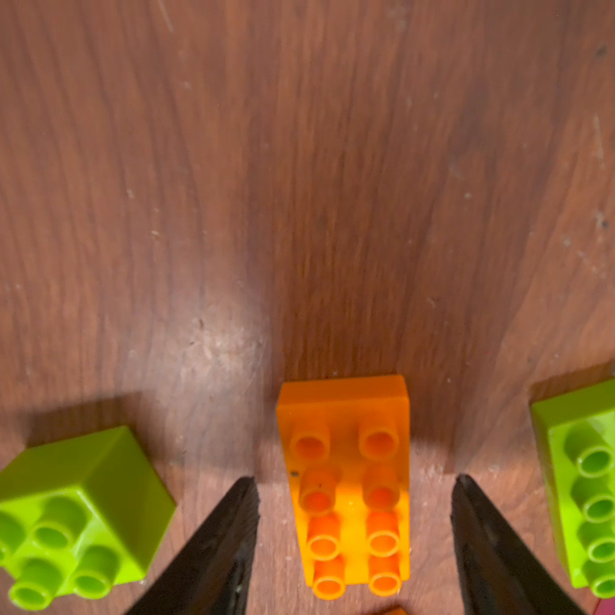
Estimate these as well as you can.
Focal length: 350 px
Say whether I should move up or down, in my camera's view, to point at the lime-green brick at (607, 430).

Needs to go up.

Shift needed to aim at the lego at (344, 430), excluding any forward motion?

Translate 0.4 cm to the left and 2.8 cm up.

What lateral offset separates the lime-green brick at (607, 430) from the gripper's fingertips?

Approximately 6.2 cm to the right.

